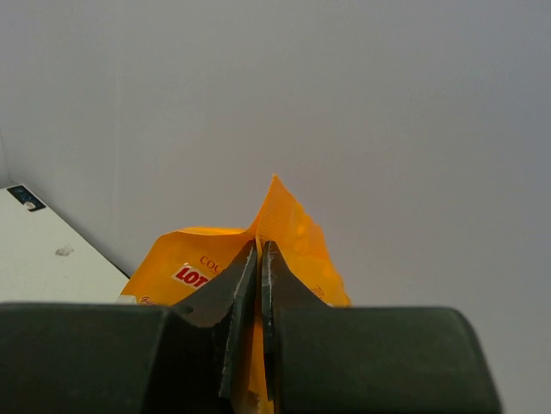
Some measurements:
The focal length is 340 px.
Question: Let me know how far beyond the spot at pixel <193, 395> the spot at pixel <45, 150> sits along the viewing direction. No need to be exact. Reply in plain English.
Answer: By about 659 millimeters.

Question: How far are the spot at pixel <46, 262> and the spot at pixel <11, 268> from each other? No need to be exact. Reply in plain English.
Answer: Best guess: 55 millimeters.

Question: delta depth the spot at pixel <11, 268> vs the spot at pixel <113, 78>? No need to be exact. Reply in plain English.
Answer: Around 113 millimeters, I think.

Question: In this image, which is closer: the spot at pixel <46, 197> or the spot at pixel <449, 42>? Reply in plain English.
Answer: The closer one is the spot at pixel <449, 42>.

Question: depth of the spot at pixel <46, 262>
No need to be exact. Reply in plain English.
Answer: It's roughly 656 millimeters from the lens.

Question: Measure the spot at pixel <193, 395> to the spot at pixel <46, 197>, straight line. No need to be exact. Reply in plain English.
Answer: About 909 millimeters, straight-line.

